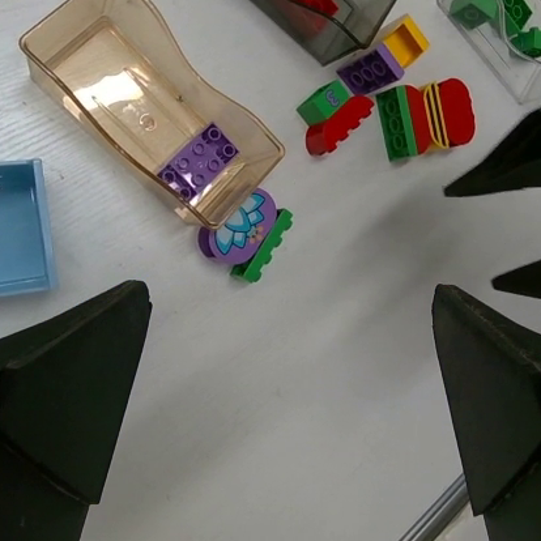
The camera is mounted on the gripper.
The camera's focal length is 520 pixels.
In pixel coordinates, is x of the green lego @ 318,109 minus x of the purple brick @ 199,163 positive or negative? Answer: Positive
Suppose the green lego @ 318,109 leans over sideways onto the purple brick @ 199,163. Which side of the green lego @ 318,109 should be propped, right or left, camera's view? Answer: Left
